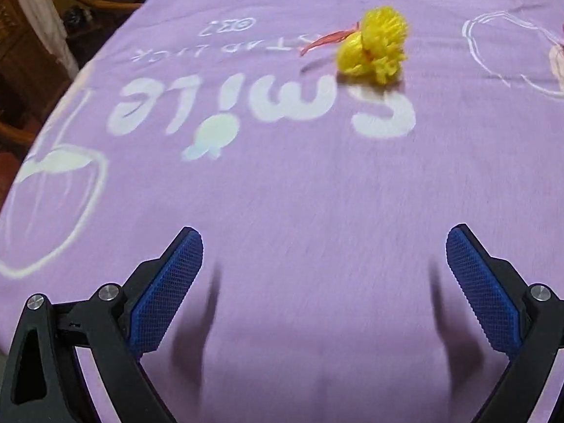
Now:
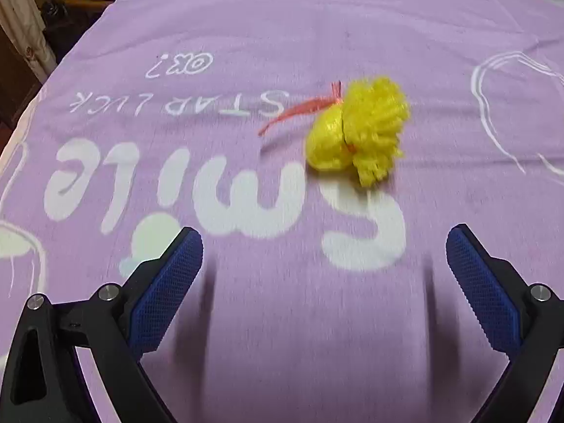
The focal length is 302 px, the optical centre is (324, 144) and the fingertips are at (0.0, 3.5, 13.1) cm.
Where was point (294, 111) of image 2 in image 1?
[325, 39]
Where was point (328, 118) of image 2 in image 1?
[351, 38]
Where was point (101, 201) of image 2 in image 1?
[166, 114]
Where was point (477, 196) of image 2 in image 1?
[470, 97]
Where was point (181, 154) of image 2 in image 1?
[237, 77]
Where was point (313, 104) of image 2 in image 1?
[339, 35]
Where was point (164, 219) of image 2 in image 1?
[224, 117]
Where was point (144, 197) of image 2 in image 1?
[206, 106]
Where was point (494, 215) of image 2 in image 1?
[486, 109]
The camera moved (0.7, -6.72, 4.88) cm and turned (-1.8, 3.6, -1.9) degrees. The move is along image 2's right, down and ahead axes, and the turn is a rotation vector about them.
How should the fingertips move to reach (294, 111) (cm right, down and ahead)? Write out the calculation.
Match in image 1: (325, 39)
Lens distortion: small
With the camera's turn undone = (325, 39) rotated by (1.8, -3.6, 1.9) degrees = (310, 28)
Parallax in y = 28 - 111 = -83 px
Pixels from centre = 28 - 144 = -116 px
Depth = (focal length × move down - pixels from centre × move ahead) / parallax = (302 × (-6.72) - (-116) × 4.88) / (-83) = (-2029.44 - (-566.08)) / (-83) = -1463.36 / (-83) = 17.6 cm
Right of the camera = (x - centre x) × depth / focal length = (294 - 324) × 17.6 / 302 = -1.7 cm
Down from the camera = (y - centre y) × depth / focal length = (111 - 144) × 17.6 / 302 = -1.9 cm
Offset = (right, down, depth) - fingertips = (-1.7, -1.9, 17.6) - (0.0, 3.5, 13.1) = (-1.7, -5.4, 4.5) cm
Would the fingertips close on that exact spot? no
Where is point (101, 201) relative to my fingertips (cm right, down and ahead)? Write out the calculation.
Match in image 1: (166, 114)
Lens distortion: too large to triangulate
Depth by eye ≈ 14.2 cm
Right of the camera ≈ -13.4 cm
Down from the camera ≈ 3.4 cm
Offset = (right, down, depth) - fingertips = (-13.4, 3.4, 14.2) - (0.0, 3.5, 13.1) = (-13.4, -0.1, 1.1) cm
Would the fingertips close on that exact spot? no
